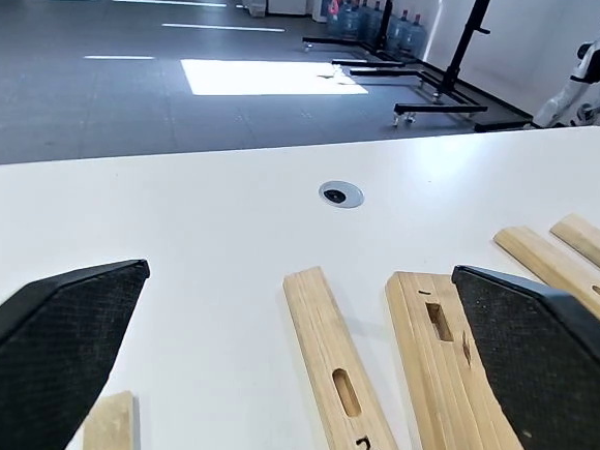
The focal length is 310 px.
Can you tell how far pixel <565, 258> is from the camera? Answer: about 12.5 in
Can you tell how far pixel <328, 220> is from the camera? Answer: about 14.3 in
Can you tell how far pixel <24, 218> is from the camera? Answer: about 12.7 in
